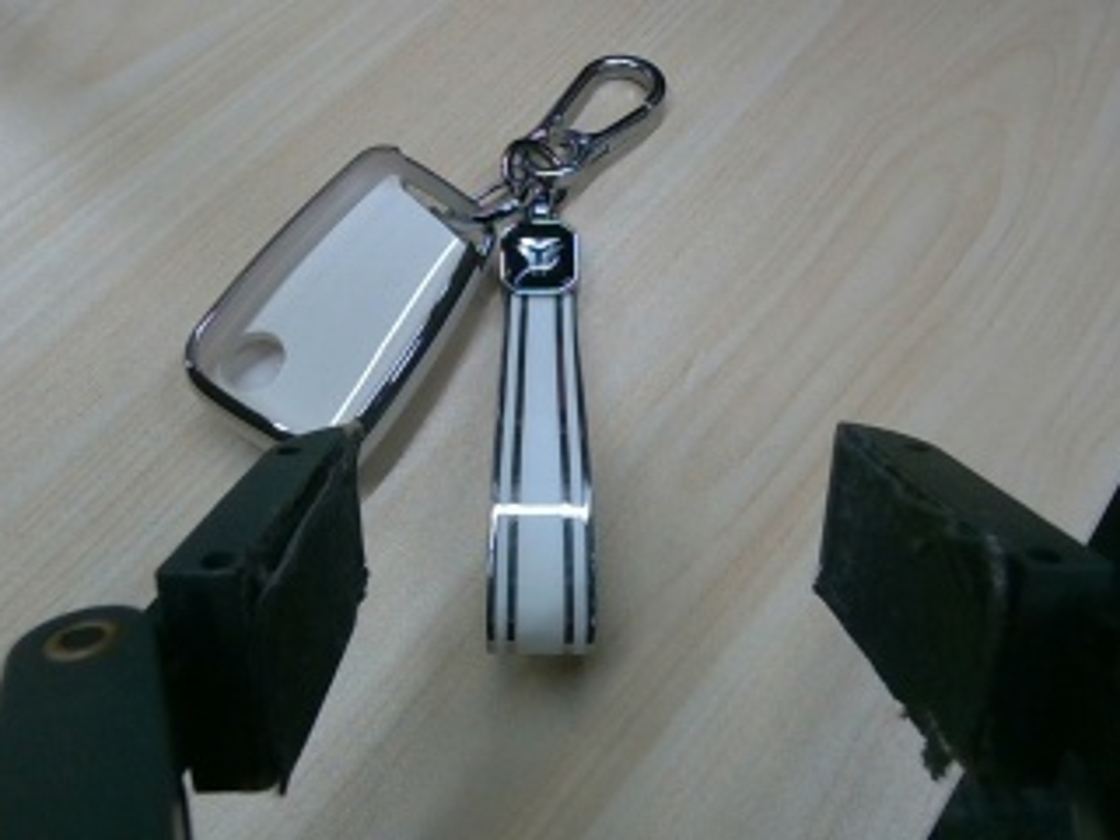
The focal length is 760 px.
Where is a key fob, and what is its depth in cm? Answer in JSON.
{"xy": [337, 295], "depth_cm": 14.8}
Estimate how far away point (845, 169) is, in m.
0.18
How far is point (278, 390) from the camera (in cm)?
14.3
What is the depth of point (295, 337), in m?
0.14
